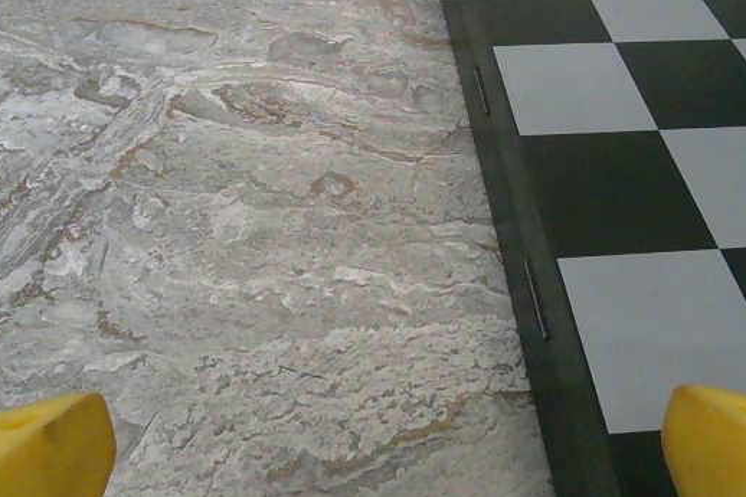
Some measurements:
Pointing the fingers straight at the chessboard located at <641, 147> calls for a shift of 70 mm right and 21 mm up.
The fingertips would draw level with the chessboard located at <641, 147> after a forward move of 76 mm.
